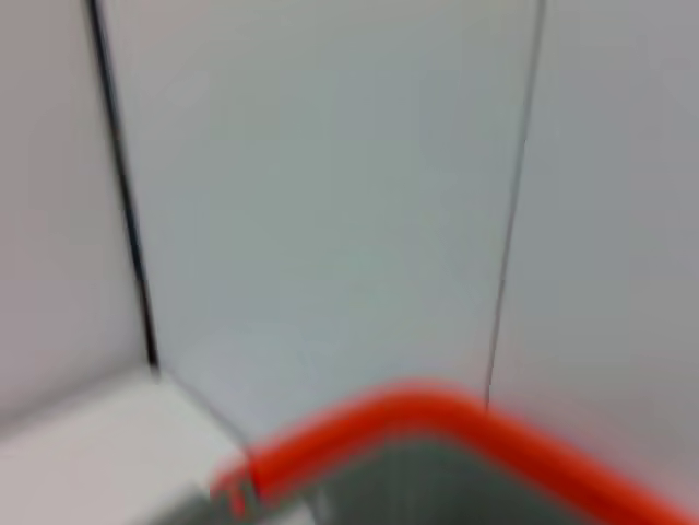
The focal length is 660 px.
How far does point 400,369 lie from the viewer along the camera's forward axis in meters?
0.433

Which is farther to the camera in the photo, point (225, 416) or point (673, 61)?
point (225, 416)

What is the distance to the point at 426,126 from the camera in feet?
1.178

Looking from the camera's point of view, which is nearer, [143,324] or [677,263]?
[677,263]

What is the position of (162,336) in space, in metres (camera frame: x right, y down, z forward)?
(-0.204, 0.076, 0.699)

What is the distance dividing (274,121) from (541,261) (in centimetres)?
21.5

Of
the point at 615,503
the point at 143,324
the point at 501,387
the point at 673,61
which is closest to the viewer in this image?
the point at 673,61

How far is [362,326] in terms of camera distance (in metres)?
0.449

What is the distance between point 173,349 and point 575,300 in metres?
0.479

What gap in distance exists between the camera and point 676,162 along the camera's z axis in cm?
26.8

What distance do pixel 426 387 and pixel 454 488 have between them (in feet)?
0.187

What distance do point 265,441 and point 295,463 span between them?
0.268 metres

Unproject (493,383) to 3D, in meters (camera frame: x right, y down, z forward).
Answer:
(0.078, 0.068, 0.379)

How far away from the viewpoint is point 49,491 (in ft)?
1.889

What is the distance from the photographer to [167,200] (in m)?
0.598

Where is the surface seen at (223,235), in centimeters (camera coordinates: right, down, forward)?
(-11.0, -2.4, 54.7)

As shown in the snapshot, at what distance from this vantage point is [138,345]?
695 millimetres

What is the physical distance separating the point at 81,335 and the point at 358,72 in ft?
1.367

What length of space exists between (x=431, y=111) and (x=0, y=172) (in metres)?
0.384

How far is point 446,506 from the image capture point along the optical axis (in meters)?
0.378

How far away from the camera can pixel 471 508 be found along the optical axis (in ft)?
1.218

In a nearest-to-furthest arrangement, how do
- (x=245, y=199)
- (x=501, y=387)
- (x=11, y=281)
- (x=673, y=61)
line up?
(x=673, y=61)
(x=501, y=387)
(x=245, y=199)
(x=11, y=281)

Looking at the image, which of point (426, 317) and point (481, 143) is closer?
point (481, 143)
